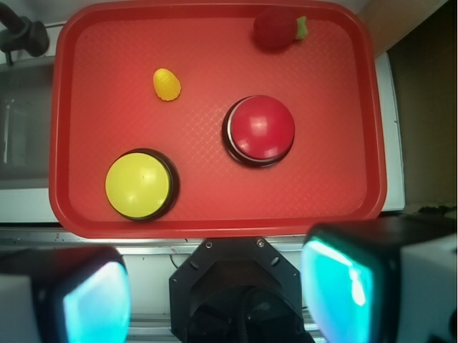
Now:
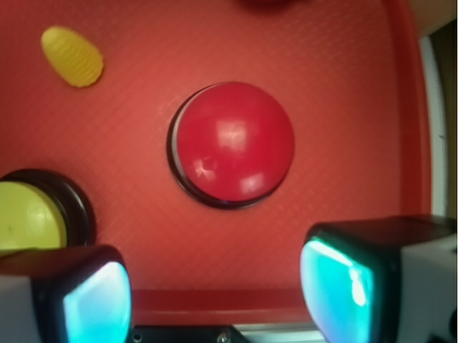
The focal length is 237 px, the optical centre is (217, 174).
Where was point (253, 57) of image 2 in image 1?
[268, 80]
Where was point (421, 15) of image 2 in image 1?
[376, 42]
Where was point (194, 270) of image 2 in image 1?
[239, 206]
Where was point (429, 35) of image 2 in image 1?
[386, 52]
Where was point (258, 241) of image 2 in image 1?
[276, 188]
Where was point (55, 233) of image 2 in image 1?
[166, 180]
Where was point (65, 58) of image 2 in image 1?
[167, 85]
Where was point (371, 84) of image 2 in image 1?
[341, 91]
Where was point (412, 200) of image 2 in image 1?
[372, 160]
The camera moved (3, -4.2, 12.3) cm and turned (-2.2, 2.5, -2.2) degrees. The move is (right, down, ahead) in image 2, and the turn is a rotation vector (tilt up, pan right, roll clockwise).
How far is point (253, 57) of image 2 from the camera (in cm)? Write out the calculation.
Same point in image 1: (268, 80)
Lens distortion: small
Corrected for the turn = (268, 80) rotated by (2.2, -2.5, 2.2) degrees = (262, 72)
Shift in y = 72 − 57 = 15 px
Pixels from centre = 72 − 174 = -102 px
Depth = (focal length × move down − pixels from centre × move ahead) ÷ shift = (237 × (-4.2) − (-102) × 12.3) ÷ 15 = (-995.4 − (-1254.6)) ÷ 15 = 259.2 ÷ 15 = 17.3 cm
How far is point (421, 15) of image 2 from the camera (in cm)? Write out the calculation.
Same point in image 1: (376, 42)
Lens distortion: too large to triangulate
Depth by eye ≈ 17.6 cm
